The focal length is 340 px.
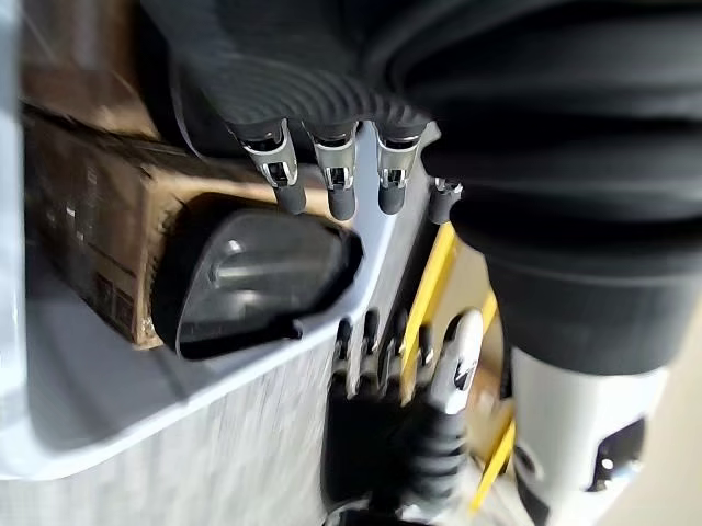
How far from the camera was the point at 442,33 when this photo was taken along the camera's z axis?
4.8 cm

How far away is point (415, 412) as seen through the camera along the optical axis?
6.70 inches

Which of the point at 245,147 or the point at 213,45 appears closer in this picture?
the point at 213,45

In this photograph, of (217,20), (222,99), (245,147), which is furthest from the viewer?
(245,147)

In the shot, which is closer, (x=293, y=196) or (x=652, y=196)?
(x=652, y=196)

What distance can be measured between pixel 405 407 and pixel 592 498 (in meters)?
0.111

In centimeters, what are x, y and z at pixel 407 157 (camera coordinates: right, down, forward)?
(2.1, -5.3, 14.5)

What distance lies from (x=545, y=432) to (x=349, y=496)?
12.0 cm

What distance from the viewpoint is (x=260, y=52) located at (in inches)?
2.61

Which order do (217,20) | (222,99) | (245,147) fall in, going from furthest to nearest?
(245,147) > (222,99) > (217,20)

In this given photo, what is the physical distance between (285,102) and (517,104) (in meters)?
0.055

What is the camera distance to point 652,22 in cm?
3.6

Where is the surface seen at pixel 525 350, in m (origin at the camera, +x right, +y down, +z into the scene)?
(0.035, 0.014, 0.072)

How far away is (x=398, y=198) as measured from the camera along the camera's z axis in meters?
0.172

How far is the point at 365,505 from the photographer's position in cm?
16.8

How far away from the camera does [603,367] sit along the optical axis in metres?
0.062

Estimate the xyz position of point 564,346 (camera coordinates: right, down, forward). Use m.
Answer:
(0.038, 0.012, 0.064)

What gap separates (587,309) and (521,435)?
4.0 cm

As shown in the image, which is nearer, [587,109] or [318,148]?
[587,109]

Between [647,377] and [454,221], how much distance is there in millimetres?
45

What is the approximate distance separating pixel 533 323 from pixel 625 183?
30 mm

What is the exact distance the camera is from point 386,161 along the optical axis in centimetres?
14.9

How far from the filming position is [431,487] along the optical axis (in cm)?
15.7
